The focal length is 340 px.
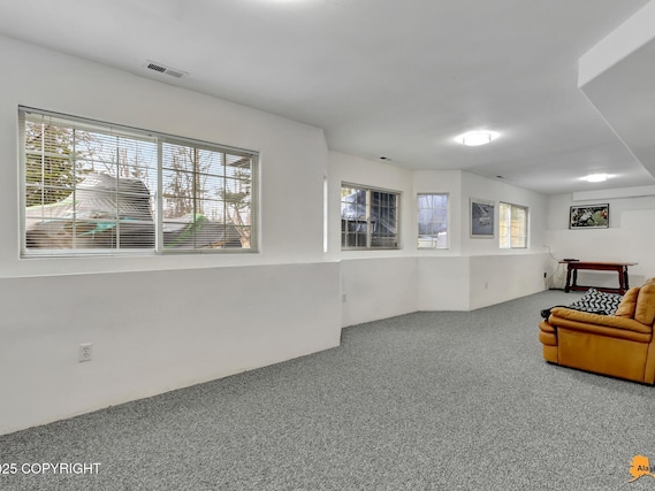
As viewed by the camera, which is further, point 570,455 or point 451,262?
point 451,262

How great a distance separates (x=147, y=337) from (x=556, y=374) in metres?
3.43

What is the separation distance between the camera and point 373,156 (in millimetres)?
4958

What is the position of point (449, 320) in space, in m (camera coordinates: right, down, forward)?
(1.82, 1.11, 4.97)

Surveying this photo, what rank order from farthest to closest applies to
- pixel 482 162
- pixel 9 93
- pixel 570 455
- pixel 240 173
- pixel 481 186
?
pixel 481 186, pixel 482 162, pixel 240 173, pixel 9 93, pixel 570 455

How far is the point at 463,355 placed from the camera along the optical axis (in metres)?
3.44

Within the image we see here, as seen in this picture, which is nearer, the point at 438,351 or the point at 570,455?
the point at 570,455

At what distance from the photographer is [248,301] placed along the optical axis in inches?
125

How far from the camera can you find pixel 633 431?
6.62 ft

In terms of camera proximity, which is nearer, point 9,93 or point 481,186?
point 9,93

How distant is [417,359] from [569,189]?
6.62m

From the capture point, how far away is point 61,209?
251 cm

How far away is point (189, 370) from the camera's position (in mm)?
2864

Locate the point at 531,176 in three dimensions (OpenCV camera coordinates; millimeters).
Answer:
(3776, -1277, 6124)

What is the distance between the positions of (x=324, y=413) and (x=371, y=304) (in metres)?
2.76

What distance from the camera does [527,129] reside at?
367 centimetres

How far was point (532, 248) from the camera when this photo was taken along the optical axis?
310 inches

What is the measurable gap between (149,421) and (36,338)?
892 millimetres

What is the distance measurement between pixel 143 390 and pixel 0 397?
78cm

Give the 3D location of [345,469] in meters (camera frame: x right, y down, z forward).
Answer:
(0.10, 1.17, 1.77)

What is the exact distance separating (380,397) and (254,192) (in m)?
2.17

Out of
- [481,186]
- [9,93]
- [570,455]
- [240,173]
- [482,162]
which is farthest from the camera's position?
[481,186]

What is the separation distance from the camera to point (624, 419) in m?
2.16
